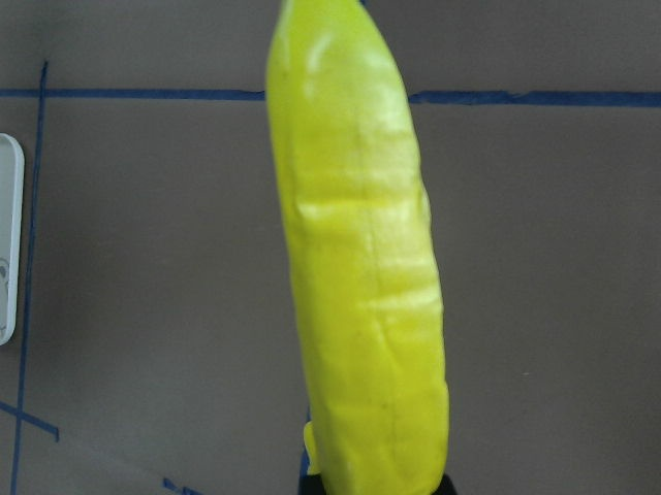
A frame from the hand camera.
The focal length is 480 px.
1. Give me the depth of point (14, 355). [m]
I'd estimate 0.597 m.
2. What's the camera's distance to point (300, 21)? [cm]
Around 10.9 cm.
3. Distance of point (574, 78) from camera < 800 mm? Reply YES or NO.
YES
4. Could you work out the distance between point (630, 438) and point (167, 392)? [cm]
Roughly 40.7 cm in a straight line.
